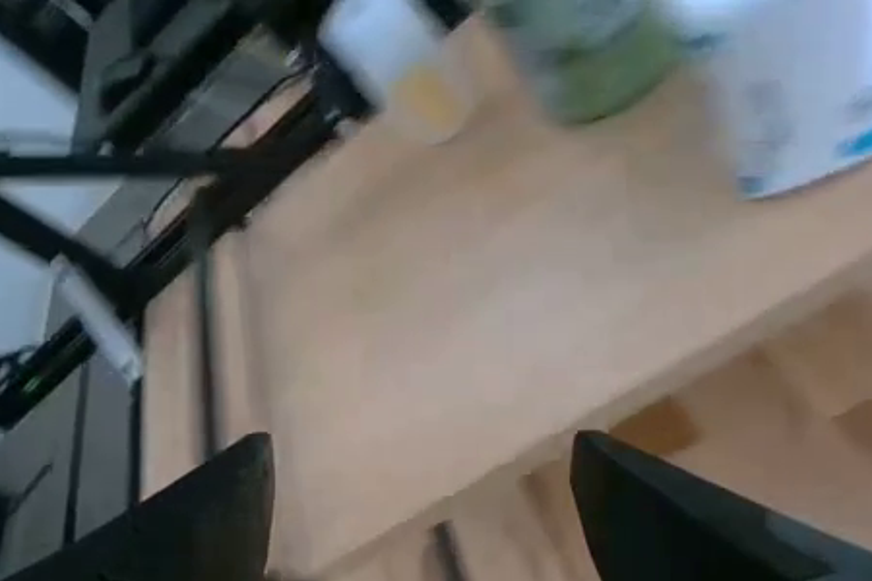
Input: For a person facing the camera, which one is on their right, the green bottle at (595, 49) or the white bottle at (801, 59)?
Output: The green bottle.
Input: If this picture were rotated 180 degrees, would the white bottle at (801, 59) end up to the right or left of the green bottle at (595, 49)?
Output: Left.
